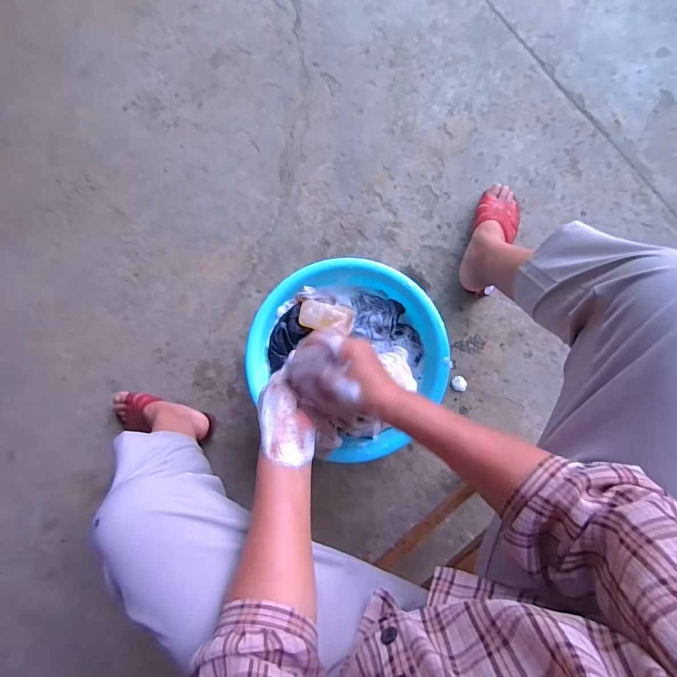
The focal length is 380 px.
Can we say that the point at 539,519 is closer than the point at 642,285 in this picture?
Yes

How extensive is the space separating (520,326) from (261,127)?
746mm

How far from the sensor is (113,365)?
0.908 meters

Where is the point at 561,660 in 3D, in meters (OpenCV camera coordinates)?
(0.112, 0.161, 0.193)

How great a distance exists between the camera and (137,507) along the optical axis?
0.399 m

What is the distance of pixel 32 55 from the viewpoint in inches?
39.59

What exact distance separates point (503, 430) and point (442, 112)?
2.309 ft

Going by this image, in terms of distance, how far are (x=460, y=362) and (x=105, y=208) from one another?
926mm

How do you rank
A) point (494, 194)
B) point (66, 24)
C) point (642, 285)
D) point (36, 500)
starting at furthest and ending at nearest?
point (66, 24) > point (36, 500) > point (494, 194) > point (642, 285)

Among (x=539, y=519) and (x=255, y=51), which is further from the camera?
(x=255, y=51)

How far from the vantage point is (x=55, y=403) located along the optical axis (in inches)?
35.52

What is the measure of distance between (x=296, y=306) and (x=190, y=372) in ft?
1.051

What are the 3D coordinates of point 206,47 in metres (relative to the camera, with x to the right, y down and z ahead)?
(-0.329, -0.723, 0.955)

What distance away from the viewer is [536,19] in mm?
850

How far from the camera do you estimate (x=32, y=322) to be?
938 millimetres

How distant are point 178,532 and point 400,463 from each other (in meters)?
0.496

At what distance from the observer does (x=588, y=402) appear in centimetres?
36.9

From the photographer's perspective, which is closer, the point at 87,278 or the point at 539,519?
the point at 539,519

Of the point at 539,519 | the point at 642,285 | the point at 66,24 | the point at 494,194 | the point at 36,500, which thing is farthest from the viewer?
the point at 66,24

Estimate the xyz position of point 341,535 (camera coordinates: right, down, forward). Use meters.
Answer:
(0.005, 0.410, 0.797)

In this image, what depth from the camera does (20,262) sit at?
0.950 metres

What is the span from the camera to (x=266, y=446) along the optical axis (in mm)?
428

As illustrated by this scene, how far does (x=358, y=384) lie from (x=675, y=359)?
0.277 m
